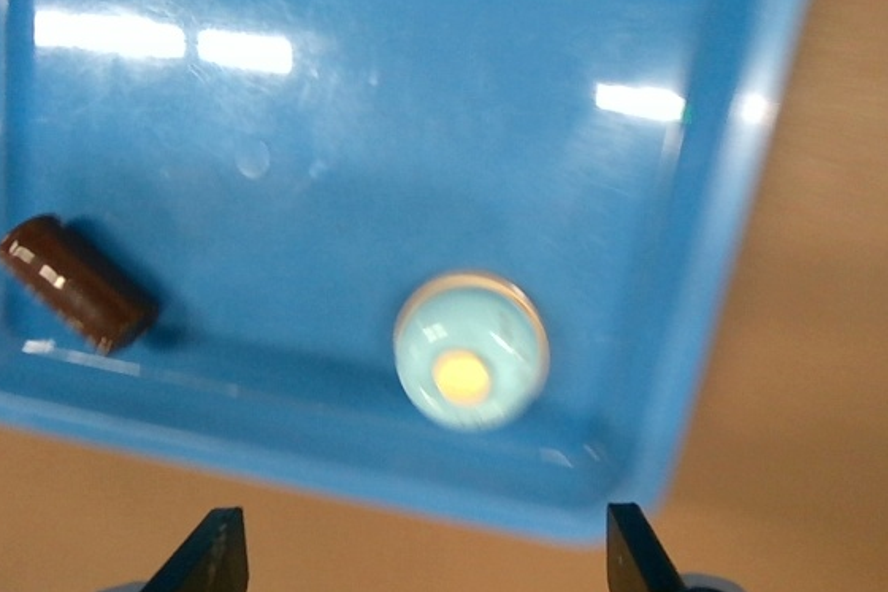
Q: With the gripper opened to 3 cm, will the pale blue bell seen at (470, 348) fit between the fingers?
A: no
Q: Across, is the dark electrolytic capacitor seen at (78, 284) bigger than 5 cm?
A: no
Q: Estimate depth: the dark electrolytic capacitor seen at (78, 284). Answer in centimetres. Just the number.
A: 25.7
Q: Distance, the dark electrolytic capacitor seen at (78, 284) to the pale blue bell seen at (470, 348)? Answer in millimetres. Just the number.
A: 169
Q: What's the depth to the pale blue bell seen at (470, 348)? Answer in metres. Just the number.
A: 0.232
